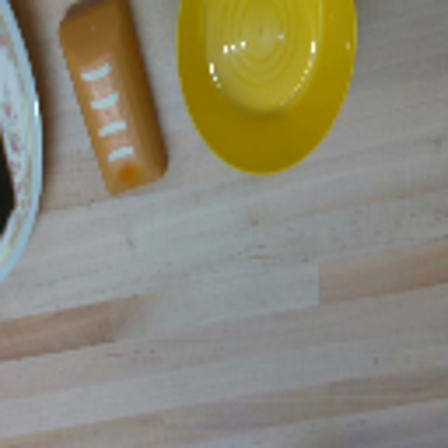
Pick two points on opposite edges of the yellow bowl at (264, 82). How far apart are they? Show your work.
Physical span ≈ 11.8 cm
Opposite edges: (183, 87), (348, 87)
Span in the image = 348 − 183 = 165 px
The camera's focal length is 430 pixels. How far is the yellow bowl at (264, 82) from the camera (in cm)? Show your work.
Distance = focal length × physical span / span in the image = 430 × 11.8 / 165 = 30.8 cm
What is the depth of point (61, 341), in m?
0.421
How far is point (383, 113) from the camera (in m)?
0.352
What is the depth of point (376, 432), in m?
0.463
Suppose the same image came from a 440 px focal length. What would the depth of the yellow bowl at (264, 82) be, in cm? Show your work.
Distance = focal length × physical span / span in the image = 440 × 11.8 / 165 = 31.5 cm
